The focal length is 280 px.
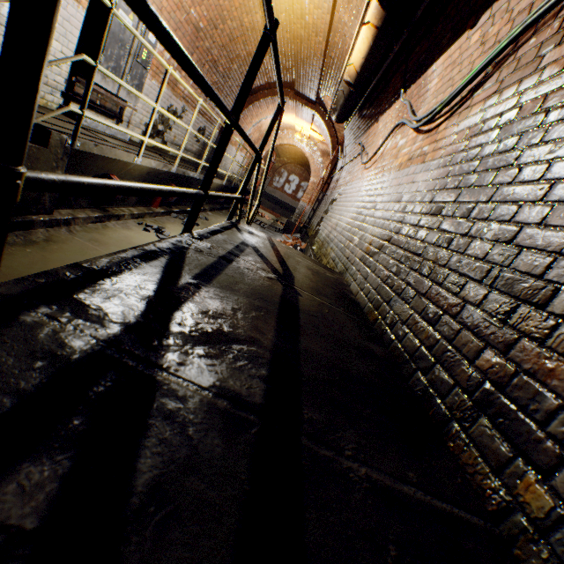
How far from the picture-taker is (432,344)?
1306 mm

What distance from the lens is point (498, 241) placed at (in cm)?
122

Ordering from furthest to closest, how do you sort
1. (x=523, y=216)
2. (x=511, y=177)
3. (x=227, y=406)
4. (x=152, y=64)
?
(x=152, y=64)
(x=511, y=177)
(x=523, y=216)
(x=227, y=406)

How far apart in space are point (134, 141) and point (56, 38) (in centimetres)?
237

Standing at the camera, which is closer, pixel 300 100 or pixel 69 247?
pixel 69 247

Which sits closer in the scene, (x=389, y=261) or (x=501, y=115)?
(x=501, y=115)

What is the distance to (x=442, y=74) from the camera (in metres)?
2.85

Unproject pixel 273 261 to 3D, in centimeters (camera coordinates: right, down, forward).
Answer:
(-7, -17, 226)

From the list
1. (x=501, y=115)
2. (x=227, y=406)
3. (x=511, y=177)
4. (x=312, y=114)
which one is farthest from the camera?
(x=312, y=114)

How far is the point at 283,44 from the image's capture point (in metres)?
7.27

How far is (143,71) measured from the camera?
490 centimetres

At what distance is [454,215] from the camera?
1640mm

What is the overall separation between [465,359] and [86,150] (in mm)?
3954

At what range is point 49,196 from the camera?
296 centimetres

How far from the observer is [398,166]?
125 inches

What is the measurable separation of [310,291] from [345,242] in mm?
2169

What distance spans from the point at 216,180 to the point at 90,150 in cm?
510

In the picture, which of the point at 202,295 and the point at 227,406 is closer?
the point at 227,406

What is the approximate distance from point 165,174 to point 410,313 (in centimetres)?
508

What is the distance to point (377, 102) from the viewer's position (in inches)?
211

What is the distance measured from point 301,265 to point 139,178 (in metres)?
3.65

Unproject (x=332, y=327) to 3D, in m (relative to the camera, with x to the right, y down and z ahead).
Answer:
(0.27, 0.25, 1.53)

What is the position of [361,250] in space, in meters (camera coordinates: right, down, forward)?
(0.86, -0.34, 3.03)
